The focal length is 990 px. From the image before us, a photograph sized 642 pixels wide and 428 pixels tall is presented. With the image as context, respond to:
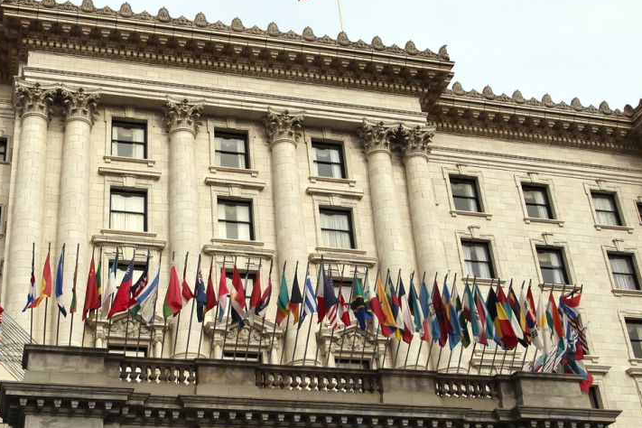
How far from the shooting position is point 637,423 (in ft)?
139

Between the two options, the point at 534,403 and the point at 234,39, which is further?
the point at 234,39

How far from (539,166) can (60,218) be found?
2326 centimetres

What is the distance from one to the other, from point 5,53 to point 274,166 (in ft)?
39.9

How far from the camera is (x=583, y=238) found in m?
46.8

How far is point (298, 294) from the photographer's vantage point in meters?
34.7

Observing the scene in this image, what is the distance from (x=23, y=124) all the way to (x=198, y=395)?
52.2ft

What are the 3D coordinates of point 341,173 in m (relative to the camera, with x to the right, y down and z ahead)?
(0.83, -1.70, 42.64)

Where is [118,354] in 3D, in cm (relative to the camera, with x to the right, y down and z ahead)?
(-562, 391, 2698)

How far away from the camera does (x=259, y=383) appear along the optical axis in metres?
28.8

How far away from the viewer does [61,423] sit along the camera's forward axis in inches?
1012

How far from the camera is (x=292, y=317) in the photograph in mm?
36461

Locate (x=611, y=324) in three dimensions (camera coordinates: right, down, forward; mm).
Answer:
(12423, 4810, 44637)

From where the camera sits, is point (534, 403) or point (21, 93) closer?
point (534, 403)

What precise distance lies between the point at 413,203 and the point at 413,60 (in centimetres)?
666

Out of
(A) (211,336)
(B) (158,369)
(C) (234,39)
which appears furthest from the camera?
(C) (234,39)

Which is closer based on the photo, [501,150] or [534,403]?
[534,403]

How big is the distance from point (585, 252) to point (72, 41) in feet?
80.6

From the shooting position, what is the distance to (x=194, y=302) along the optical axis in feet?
115

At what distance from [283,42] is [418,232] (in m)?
9.89

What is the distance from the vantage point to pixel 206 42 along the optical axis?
136ft

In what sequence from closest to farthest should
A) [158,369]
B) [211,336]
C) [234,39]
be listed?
1. [158,369]
2. [211,336]
3. [234,39]

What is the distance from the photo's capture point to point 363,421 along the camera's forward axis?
1135 inches
